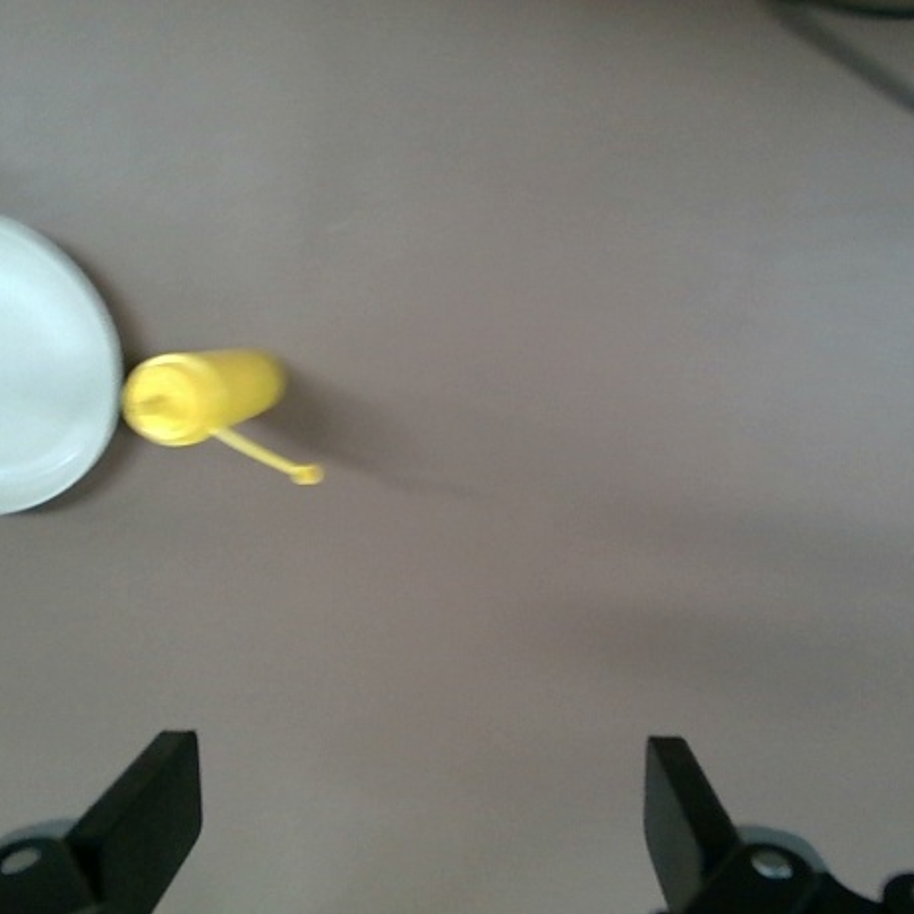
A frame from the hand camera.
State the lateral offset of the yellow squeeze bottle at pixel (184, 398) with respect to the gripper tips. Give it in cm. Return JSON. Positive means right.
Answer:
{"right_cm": -13.5}
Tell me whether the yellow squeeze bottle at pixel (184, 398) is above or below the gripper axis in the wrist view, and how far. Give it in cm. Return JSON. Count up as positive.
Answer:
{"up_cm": 7.3}
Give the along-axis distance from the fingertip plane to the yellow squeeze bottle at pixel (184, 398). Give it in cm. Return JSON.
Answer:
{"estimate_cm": 22.8}
